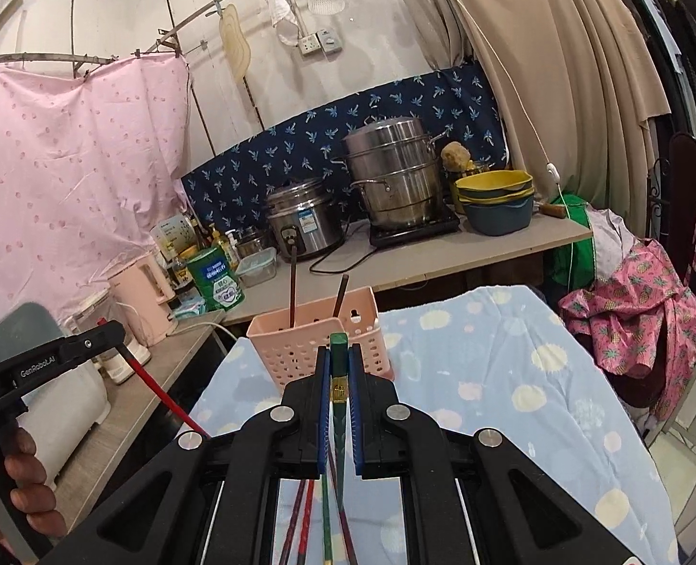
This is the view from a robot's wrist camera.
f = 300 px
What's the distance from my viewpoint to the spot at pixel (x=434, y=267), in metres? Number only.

0.702

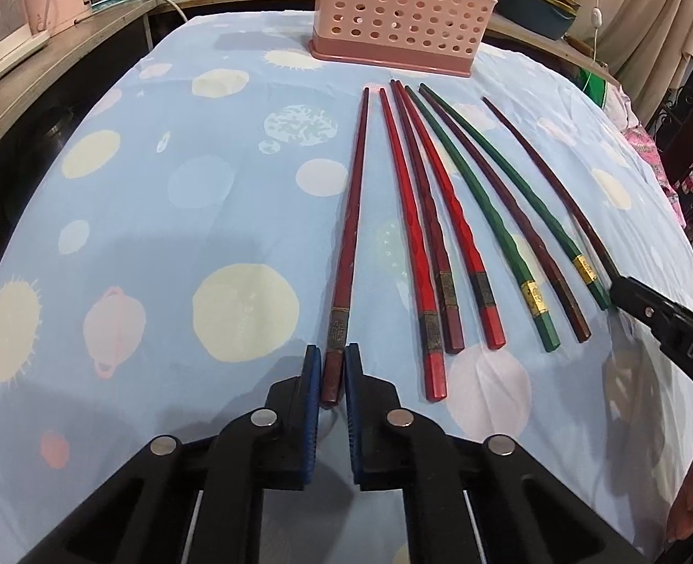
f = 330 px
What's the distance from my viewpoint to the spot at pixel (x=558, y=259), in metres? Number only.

0.179

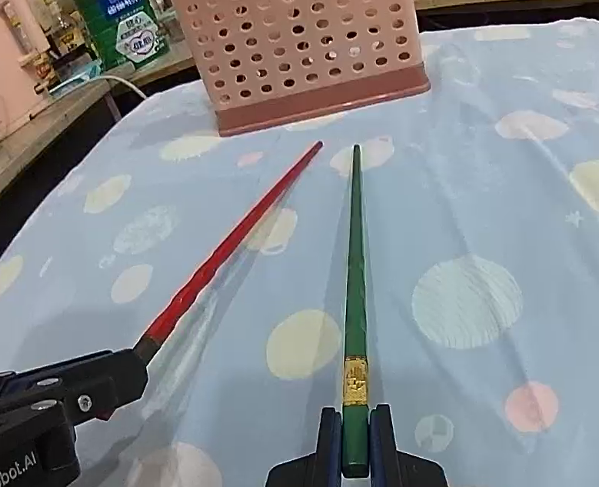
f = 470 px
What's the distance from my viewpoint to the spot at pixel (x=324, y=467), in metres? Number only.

0.088

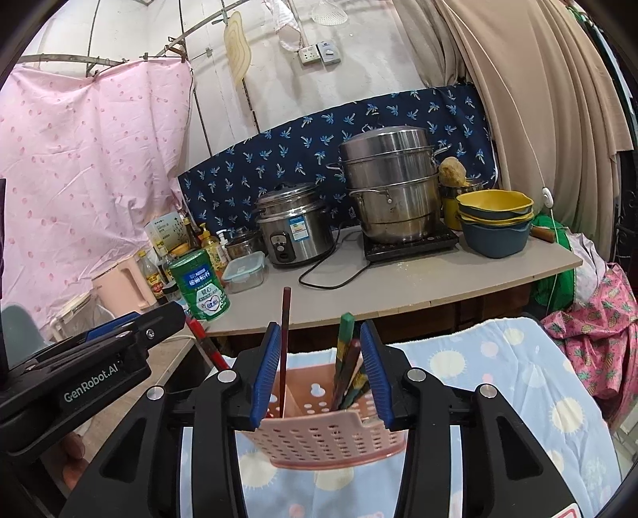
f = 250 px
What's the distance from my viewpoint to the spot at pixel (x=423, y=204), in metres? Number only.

0.628

